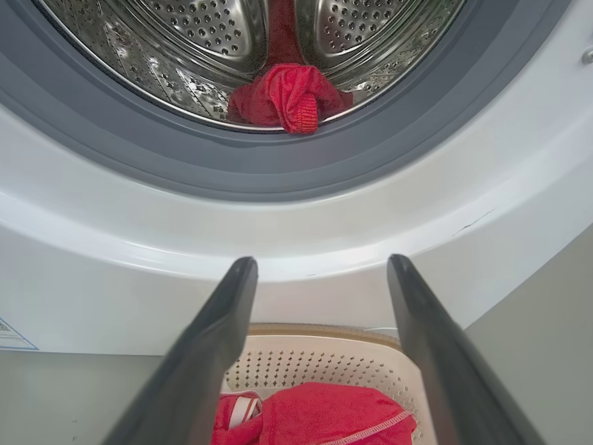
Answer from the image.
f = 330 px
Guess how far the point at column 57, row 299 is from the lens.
Looks like 33.9 centimeters.

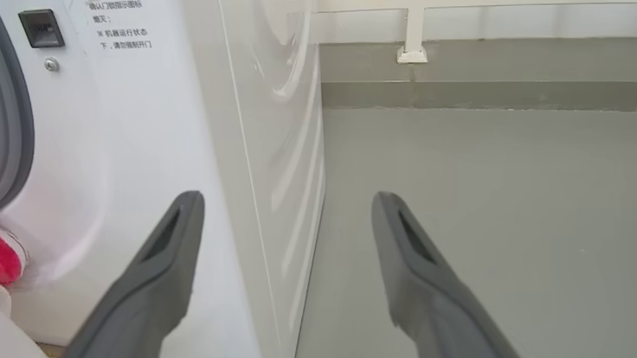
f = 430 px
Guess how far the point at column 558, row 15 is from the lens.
Looks like 123.6 centimeters.

